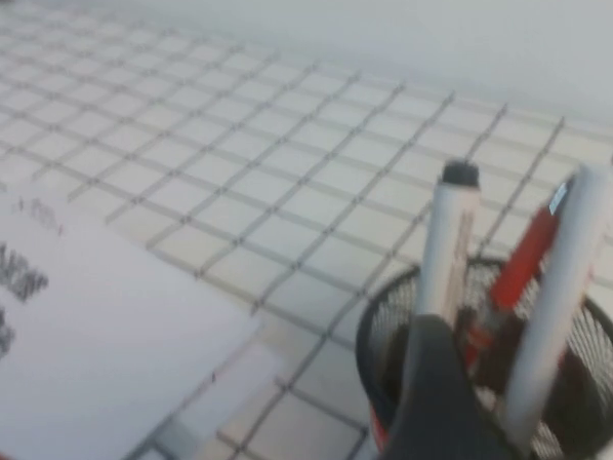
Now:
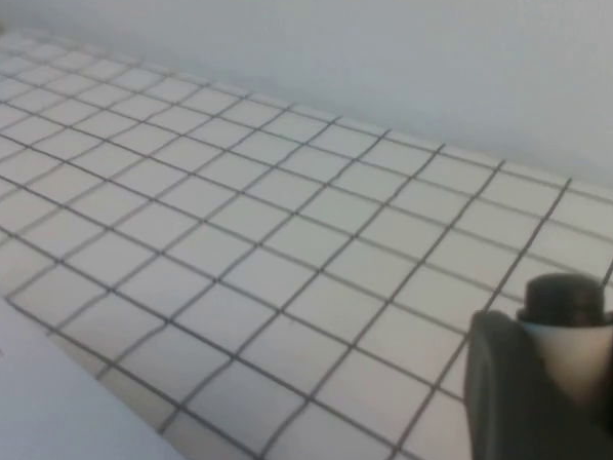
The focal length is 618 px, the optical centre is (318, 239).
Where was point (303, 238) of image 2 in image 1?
[291, 159]
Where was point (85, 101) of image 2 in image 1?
[97, 58]
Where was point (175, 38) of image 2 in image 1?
[173, 0]
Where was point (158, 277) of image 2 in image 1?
[175, 191]
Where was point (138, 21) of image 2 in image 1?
out of view
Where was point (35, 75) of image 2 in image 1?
[50, 37]
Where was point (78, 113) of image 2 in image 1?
[92, 68]
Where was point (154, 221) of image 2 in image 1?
[167, 150]
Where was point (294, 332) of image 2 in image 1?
[285, 224]
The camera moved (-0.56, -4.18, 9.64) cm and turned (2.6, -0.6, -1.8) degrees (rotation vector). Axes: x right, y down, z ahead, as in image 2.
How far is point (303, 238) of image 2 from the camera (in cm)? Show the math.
Same point in image 1: (291, 159)
Lens distortion: small
With the camera's turn undone = (291, 159) rotated by (-2.6, 0.6, 1.8) degrees = (300, 187)
Disparity in y = 187 − 238 = -51 px
Pixels from centre = 187 − 239 = -52 px
Depth = (focal length × move down − pixels from centre × move ahead) / disparity = (618 × (-4.18) − (-52) × 9.64) / (-51) = (-2583.24 − (-501.28)) / (-51) = -2081.96 / (-51) = 40.8 cm
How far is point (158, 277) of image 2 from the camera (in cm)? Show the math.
Same point in image 1: (175, 191)
Lens distortion: small
With the camera's turn undone = (175, 191) rotated by (-2.6, 0.6, 1.8) degrees = (183, 215)
Disparity in y = 215 − 277 = -62 px
Pixels from centre = 215 − 239 = -24 px
Depth = (focal length × move down − pixels from centre × move ahead) / disparity = (618 × (-4.18) − (-24) × 9.64) / (-62) = (-2583.24 − (-231.36)) / (-62) = -2351.88 / (-62) = 37.9 cm
